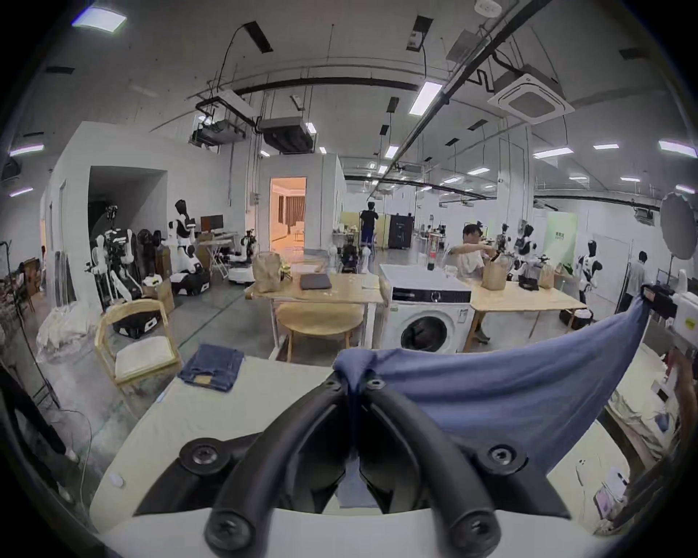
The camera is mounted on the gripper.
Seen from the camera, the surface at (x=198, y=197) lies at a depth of 3.90 m.
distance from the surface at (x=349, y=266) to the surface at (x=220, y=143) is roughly 5.22 m
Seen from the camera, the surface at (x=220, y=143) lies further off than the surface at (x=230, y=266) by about 0.68 m.
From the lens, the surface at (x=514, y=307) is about 1.24 m away.
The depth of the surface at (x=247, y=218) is 5.19 m.
